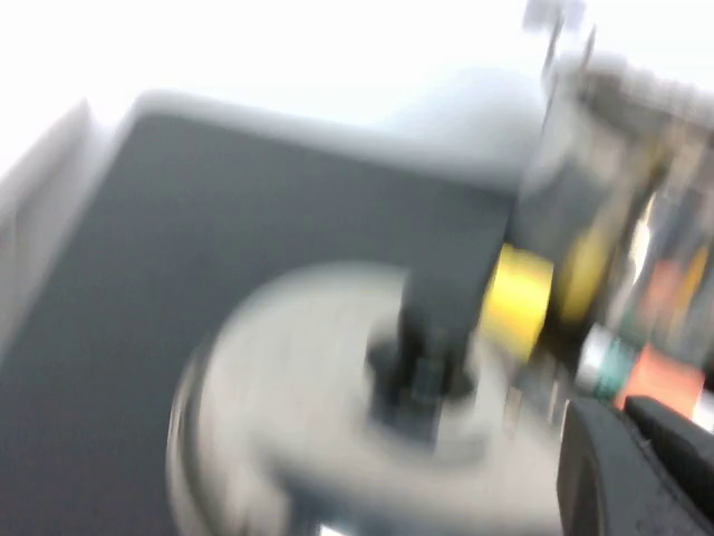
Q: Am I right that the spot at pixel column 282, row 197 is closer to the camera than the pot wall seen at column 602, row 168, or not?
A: No
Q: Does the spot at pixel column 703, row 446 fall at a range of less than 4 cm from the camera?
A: No
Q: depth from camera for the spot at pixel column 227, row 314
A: 40.5 cm
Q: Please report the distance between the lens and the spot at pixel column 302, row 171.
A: 59.2 cm
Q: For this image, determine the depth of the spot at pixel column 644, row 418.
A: 10.3 cm
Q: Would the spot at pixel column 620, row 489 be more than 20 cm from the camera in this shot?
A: No
